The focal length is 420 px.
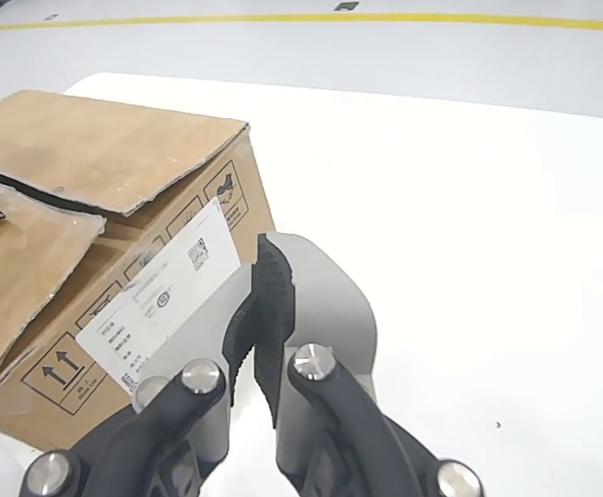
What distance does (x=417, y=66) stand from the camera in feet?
6.081

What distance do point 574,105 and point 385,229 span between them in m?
1.482

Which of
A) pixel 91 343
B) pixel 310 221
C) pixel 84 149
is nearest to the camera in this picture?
pixel 91 343

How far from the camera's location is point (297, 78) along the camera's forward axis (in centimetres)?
196.1

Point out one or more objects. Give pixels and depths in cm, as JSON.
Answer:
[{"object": "white label", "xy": [157, 303], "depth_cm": 26.5}]

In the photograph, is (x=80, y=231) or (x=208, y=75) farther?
(x=208, y=75)

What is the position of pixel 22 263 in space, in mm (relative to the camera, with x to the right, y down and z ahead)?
(-164, 9, 226)

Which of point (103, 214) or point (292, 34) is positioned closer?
point (103, 214)

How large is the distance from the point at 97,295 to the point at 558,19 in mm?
2404

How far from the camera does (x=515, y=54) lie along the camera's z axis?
70.82 inches

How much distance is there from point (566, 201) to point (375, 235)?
18.7cm

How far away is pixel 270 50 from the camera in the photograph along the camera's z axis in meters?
2.206

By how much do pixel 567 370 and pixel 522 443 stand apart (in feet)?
0.224

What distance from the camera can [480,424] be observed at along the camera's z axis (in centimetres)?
29.4

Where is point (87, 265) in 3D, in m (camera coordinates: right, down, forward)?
(-0.124, 0.010, 0.226)

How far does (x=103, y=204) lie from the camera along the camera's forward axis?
0.240m

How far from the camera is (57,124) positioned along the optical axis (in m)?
0.337

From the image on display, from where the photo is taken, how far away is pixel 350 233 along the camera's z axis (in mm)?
432
